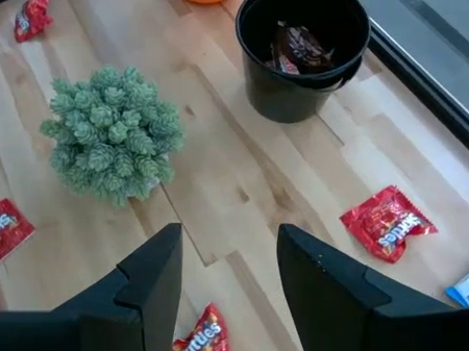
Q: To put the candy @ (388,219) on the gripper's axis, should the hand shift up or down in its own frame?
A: The gripper should go down.
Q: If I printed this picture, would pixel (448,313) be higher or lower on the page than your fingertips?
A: Pixel (448,313) is lower in the picture.
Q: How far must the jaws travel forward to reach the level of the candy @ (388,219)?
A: 25.4 cm ahead.
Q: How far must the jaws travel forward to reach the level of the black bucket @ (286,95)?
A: 29.8 cm ahead.
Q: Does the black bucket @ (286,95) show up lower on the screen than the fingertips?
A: No.
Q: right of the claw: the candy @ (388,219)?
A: yes
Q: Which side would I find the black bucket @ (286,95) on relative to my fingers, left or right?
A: right
